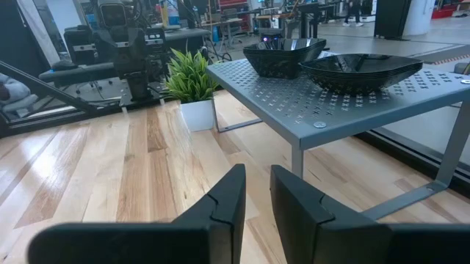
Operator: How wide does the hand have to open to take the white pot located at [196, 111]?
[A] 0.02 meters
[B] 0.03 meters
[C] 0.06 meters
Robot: [C]
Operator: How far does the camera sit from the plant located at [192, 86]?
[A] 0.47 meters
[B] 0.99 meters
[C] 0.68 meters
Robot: [A]
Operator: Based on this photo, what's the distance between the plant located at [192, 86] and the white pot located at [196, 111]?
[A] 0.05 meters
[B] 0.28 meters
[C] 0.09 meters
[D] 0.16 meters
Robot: [A]
